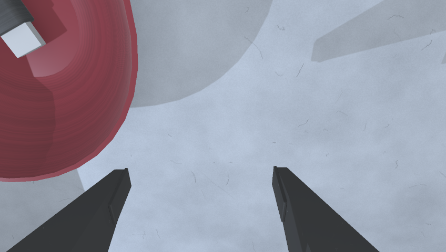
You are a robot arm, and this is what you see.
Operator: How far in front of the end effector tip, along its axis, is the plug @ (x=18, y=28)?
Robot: About 6.8 centimetres.
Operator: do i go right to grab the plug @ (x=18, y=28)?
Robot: No.
